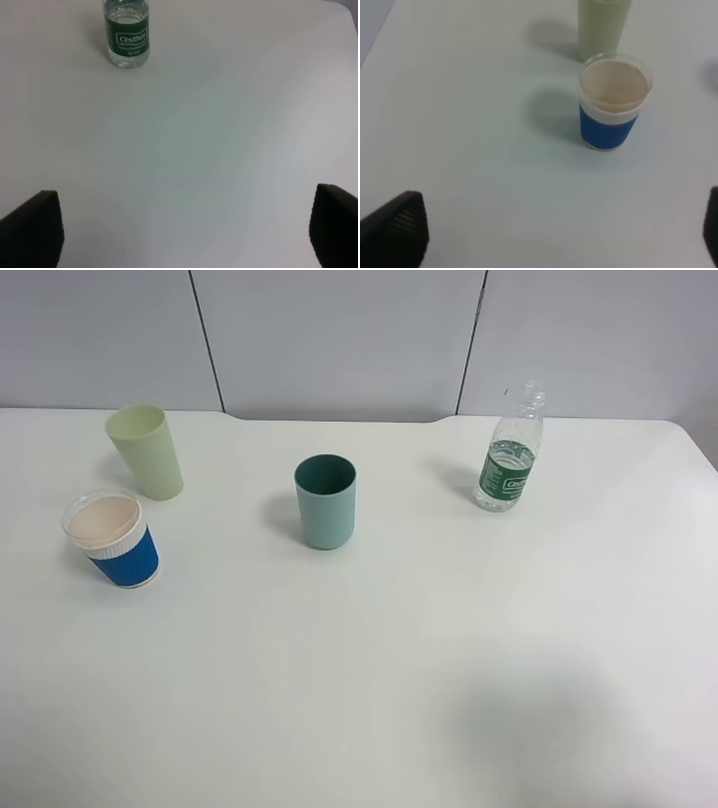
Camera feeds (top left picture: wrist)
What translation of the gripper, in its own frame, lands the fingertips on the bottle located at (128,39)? Left by 6.5 cm; up by 2.5 cm; forward by 33.0 cm.
